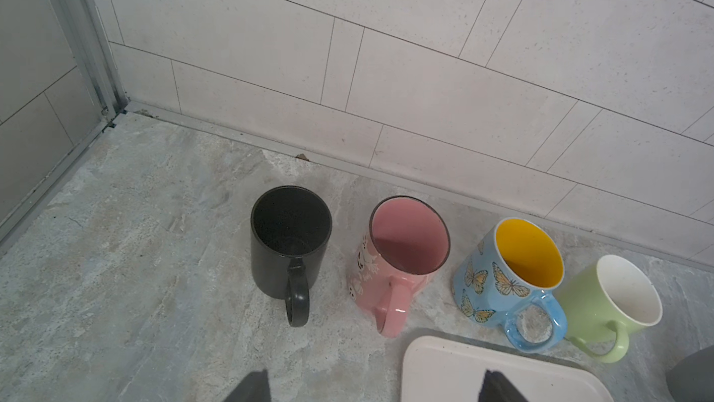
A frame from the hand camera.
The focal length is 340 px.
If this photo is mirrored horizontally, which side of the pink mug seen at (405, 248) will the black mug seen at (291, 223) be on, right or left?
a: left
b: right
-> b
Which way would a fan aimed from the pink mug seen at (405, 248) at the black mug seen at (291, 223) push the air, right or left as seen by the camera?
a: left
b: right
-> a
If the photo were flipped upside down, which of the black mug seen at (291, 223) or the handle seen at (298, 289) would end up nearer the bottom edge?
a: the black mug
b: the handle
-> a
With a gradient filter shading the lower part of the frame, which of the black mug seen at (291, 223) or the handle receives heavier shading?
a: the handle
b: the black mug
-> a
